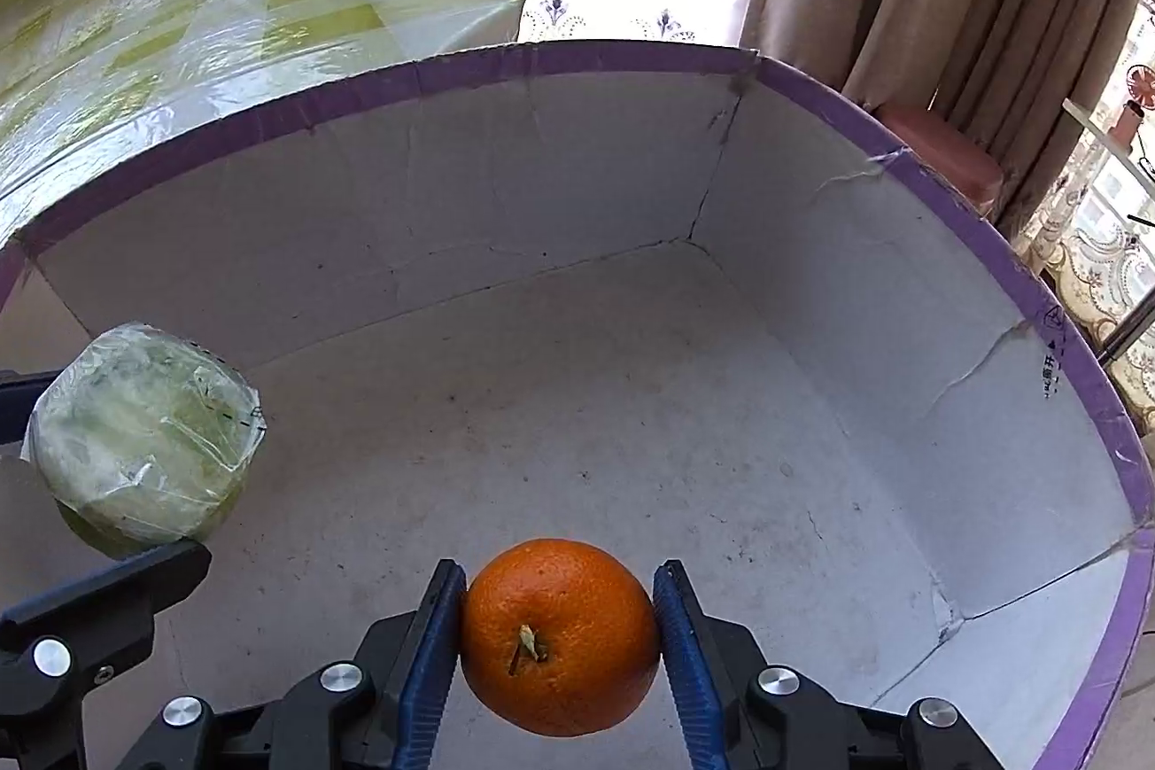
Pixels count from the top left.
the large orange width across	3.9 cm
